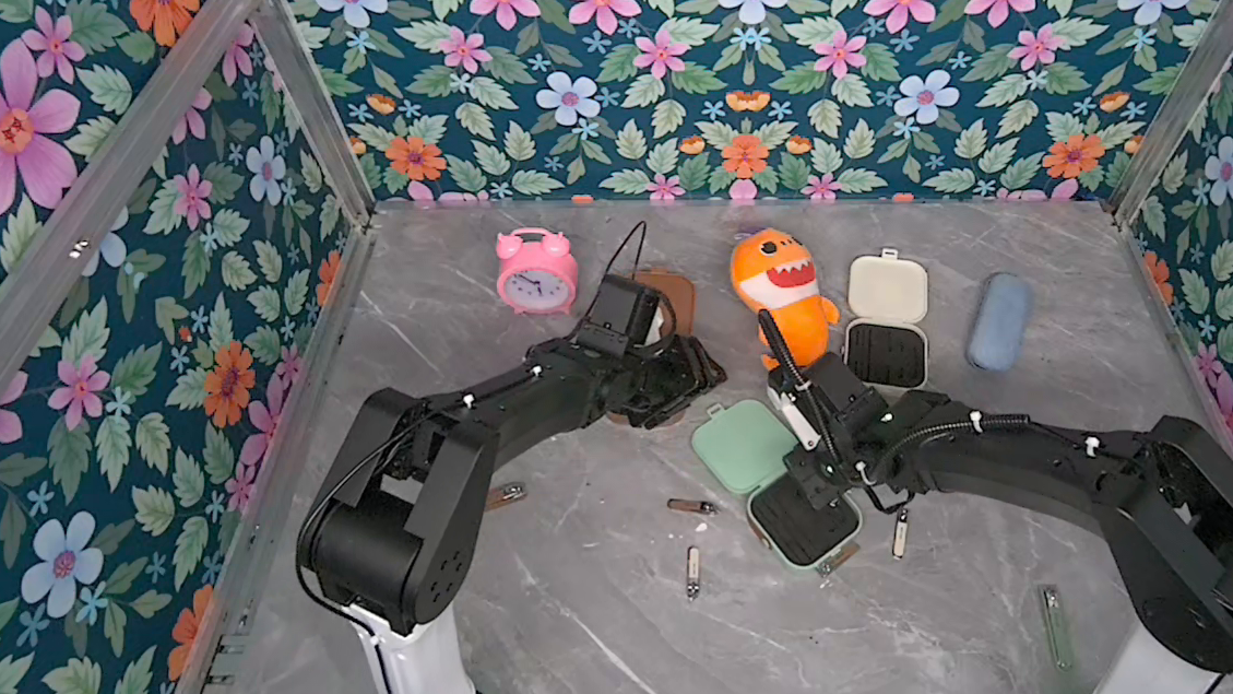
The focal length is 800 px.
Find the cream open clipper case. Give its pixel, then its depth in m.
(887, 292), 1.113 m
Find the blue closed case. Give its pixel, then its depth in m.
(1004, 305), 1.088 m
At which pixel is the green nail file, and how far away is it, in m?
(1055, 619), 0.837 m
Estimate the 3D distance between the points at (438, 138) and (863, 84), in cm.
61.4
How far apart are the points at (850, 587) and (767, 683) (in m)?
0.133
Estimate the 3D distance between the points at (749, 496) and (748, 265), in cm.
29.3
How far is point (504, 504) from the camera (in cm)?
92.4
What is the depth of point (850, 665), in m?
0.822
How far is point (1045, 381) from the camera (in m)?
1.037
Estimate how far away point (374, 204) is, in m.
1.257
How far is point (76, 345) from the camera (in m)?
0.726
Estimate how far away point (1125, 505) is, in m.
0.478
